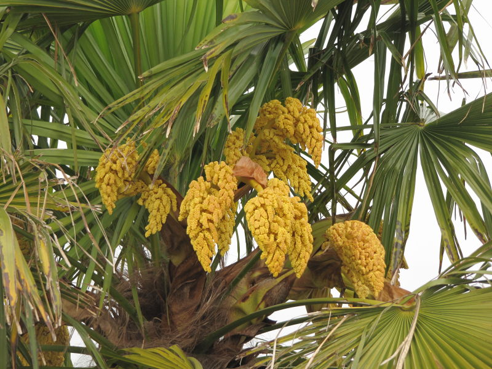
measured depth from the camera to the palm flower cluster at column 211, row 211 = 2.1 m.
